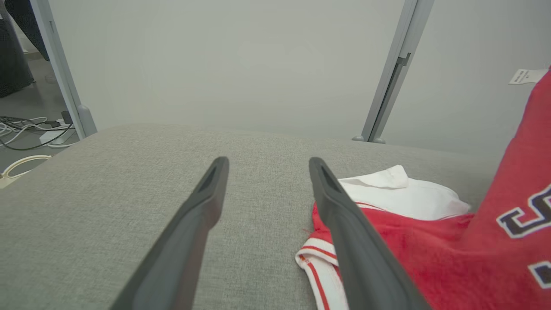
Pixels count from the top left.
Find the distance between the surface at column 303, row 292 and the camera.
0.158 m
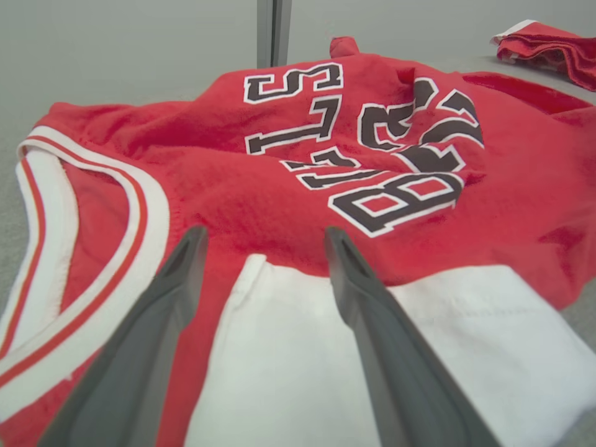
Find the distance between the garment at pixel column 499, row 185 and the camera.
0.173 m
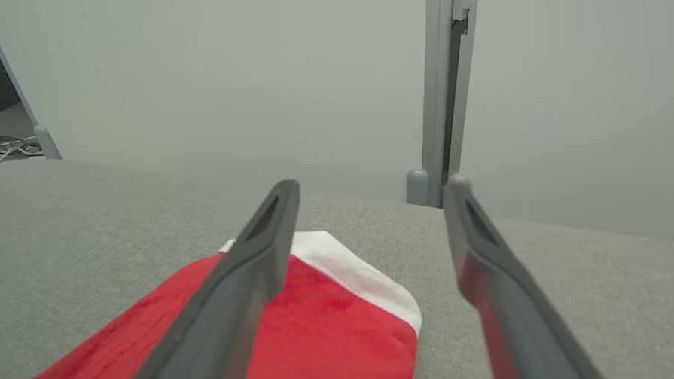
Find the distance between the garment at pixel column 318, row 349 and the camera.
0.202 m
